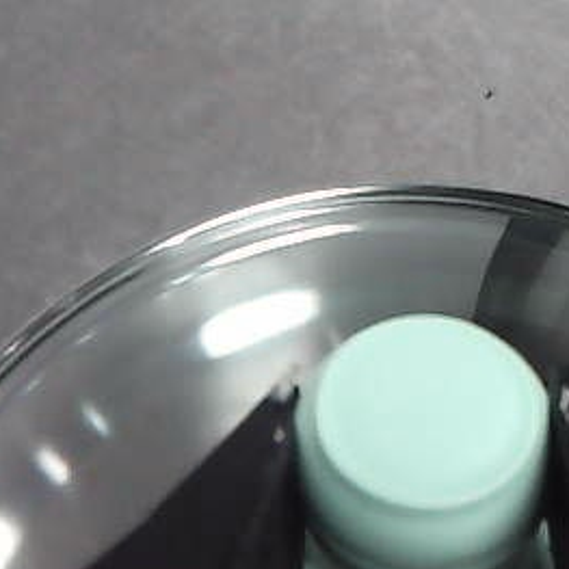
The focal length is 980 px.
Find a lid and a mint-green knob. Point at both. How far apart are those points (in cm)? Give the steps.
Lid: at (122, 386), depth ~ 16.4 cm
Mint-green knob: at (420, 425), depth ~ 10.9 cm
Gap in the image plane ~ 5.1 cm
Depth gap = 16.4 - 10.9 = 5.5 cm
Distance = sqrt(gap in the image plane**2 + depth gap**2) = sqrt(5.1**2 + 5.5**2) = 7.5 cm
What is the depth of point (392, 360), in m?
0.12
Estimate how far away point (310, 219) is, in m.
0.19
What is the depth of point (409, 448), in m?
0.11
